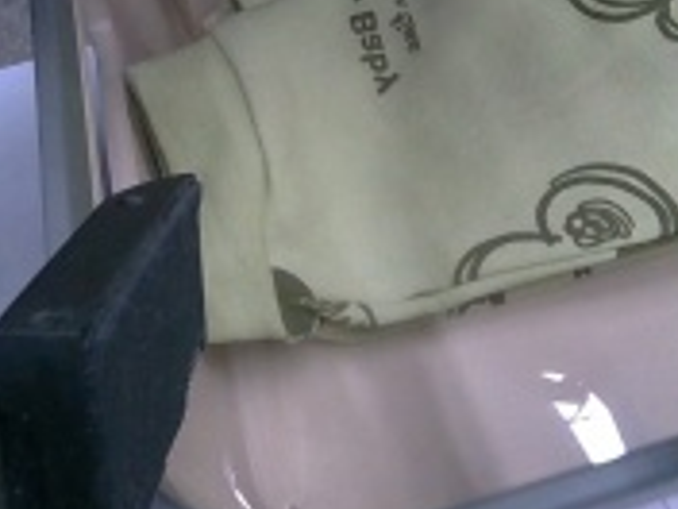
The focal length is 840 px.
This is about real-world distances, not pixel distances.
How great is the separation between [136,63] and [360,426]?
0.318ft

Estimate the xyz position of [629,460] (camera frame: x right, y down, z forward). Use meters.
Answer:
(0.035, 0.025, 0.102)

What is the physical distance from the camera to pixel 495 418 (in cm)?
19.4

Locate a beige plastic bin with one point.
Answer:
(429,491)

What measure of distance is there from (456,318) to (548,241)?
0.035 metres

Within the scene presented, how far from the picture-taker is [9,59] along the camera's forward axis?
117.2 centimetres

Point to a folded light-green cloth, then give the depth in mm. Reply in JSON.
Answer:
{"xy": [641, 90], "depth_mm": 191}

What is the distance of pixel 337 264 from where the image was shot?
0.187 metres

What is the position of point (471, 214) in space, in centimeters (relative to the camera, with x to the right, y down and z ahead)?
(3.0, -0.9, 18.7)

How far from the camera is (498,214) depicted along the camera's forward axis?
186 millimetres

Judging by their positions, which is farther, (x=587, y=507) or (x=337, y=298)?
(x=337, y=298)

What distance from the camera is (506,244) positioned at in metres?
0.183

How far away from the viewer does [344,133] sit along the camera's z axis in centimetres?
19.6

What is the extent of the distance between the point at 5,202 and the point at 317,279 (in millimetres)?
105

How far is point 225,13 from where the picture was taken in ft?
0.673

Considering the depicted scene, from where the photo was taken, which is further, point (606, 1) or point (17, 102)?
point (17, 102)

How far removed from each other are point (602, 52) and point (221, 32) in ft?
0.299

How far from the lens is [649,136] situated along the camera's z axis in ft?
0.610
